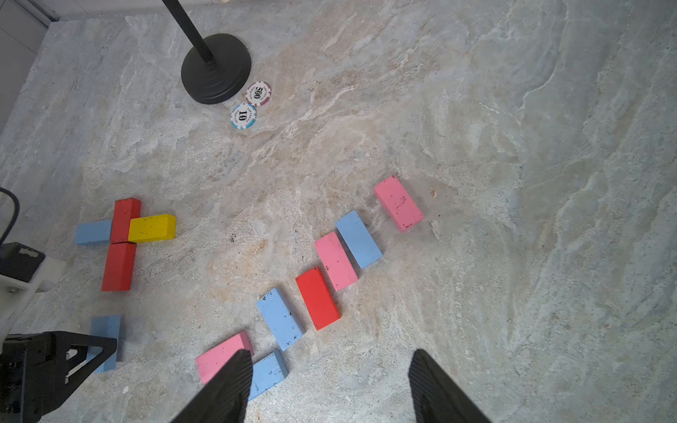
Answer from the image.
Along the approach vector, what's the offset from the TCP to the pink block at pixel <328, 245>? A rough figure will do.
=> Looks like 7 inches.
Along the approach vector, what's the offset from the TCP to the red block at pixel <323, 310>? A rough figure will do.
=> Looks like 5 inches.
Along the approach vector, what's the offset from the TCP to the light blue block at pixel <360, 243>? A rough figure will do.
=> Looks like 7 inches.
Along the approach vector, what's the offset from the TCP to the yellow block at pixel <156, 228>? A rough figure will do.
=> Looks like 9 inches.
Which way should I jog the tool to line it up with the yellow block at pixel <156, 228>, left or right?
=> Left, judging by the image.
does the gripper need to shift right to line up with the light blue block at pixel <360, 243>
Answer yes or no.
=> yes
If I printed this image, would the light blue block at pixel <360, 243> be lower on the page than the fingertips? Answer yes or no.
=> No.
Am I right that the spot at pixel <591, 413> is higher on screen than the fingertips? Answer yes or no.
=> No.
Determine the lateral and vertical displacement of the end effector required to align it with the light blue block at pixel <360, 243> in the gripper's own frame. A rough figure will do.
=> Shift 1 inch to the right and 2 inches down.
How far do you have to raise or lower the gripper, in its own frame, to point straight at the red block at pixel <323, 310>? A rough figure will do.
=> The up/down move of the end effector in its own frame that lines it up with the red block at pixel <323, 310> is 4 inches down.
